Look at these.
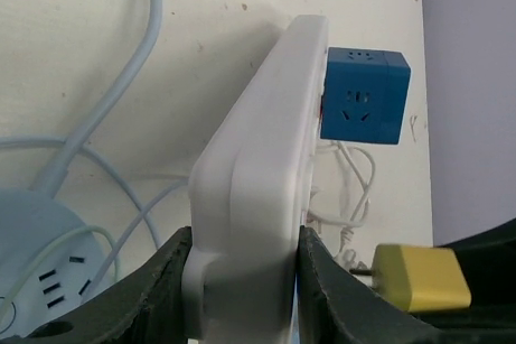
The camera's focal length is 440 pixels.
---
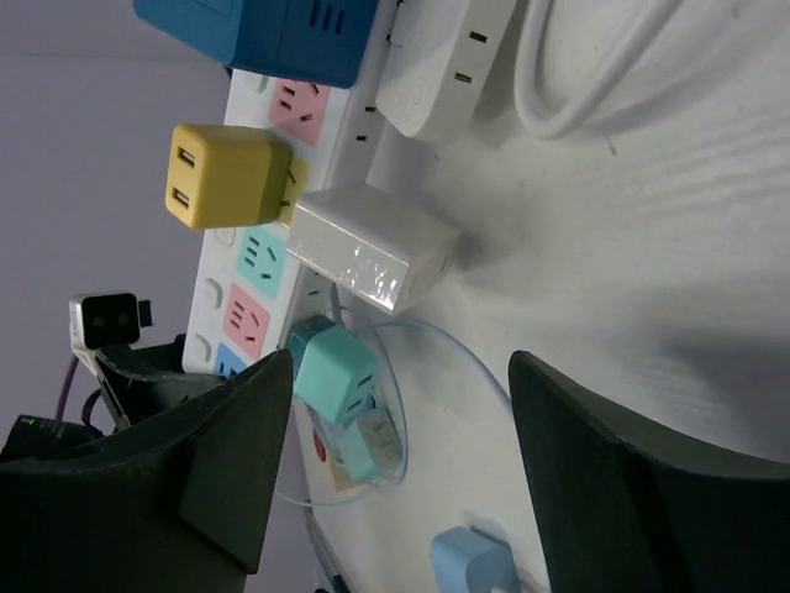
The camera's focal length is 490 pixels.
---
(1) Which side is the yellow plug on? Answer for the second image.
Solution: Left
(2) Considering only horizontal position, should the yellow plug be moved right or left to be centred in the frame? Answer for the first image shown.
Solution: Left
